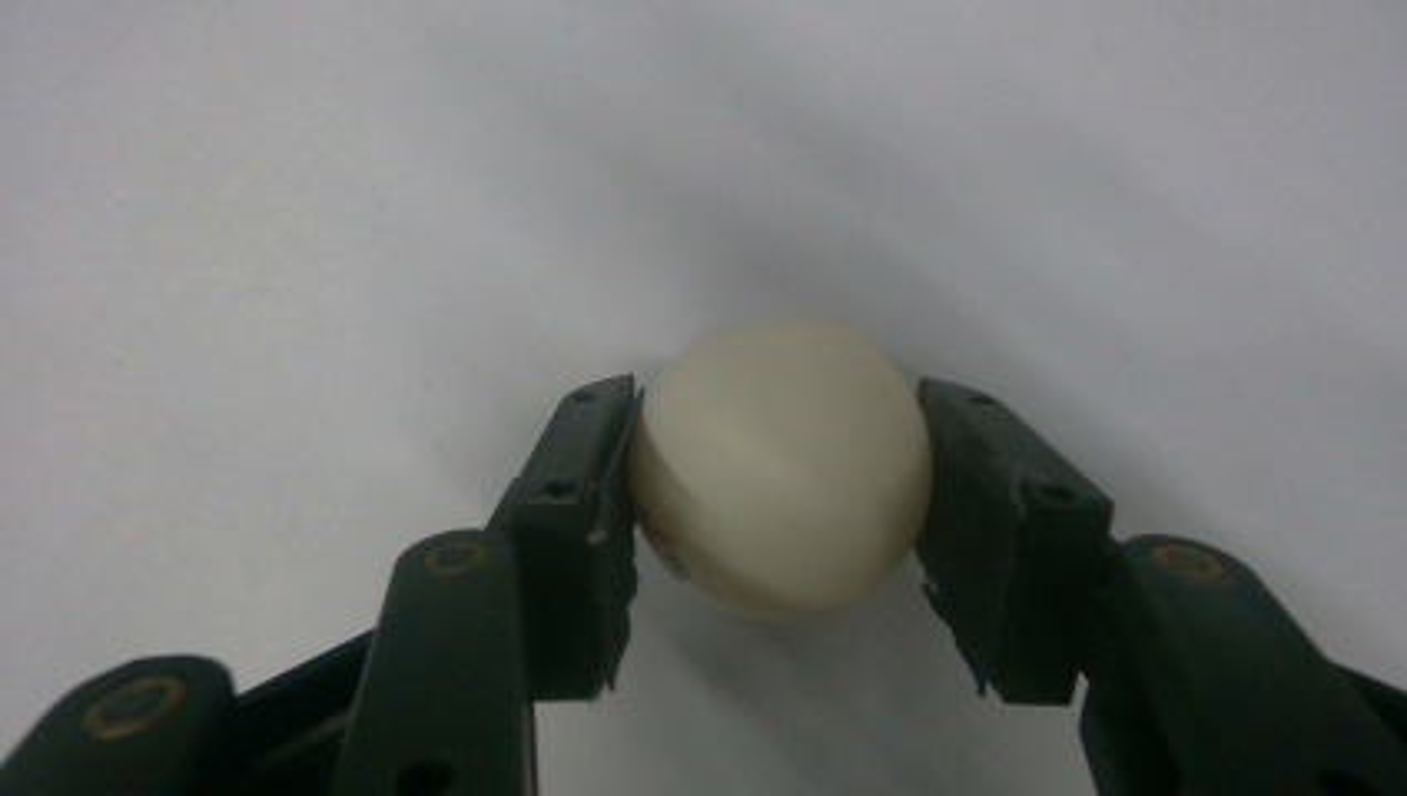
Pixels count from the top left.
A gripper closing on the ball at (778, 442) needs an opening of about 3.2 cm.
